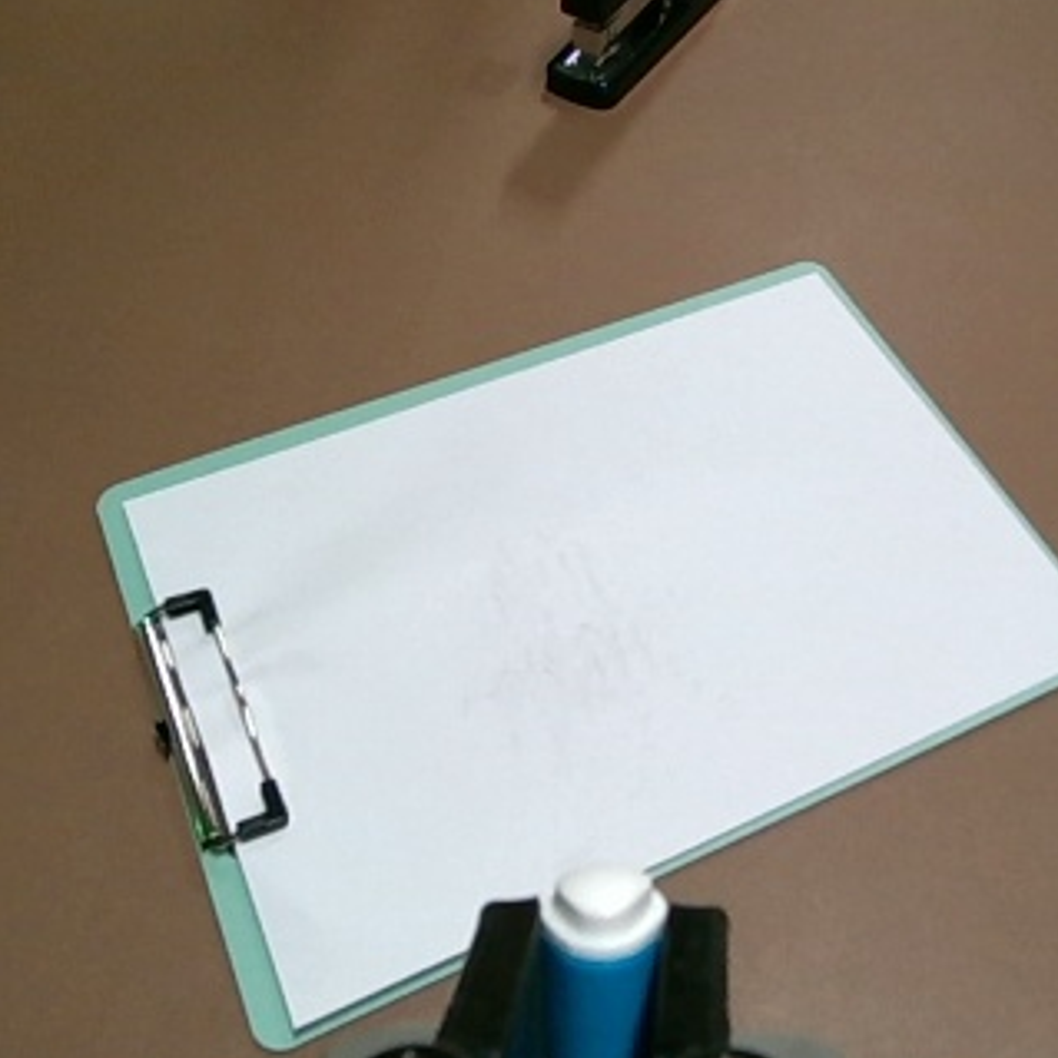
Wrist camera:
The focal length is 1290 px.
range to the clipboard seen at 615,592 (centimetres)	45.6
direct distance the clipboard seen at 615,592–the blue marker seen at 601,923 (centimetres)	30.4
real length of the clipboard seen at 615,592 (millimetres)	308
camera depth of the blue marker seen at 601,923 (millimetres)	153
